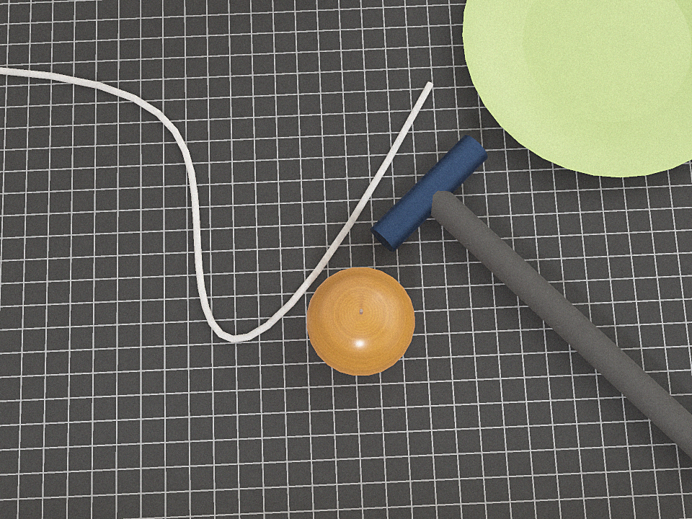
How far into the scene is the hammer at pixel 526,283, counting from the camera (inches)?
30.9 inches
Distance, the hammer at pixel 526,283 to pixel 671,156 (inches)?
6.4 inches
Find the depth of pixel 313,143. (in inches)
32.9 inches
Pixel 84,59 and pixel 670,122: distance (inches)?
19.5 inches
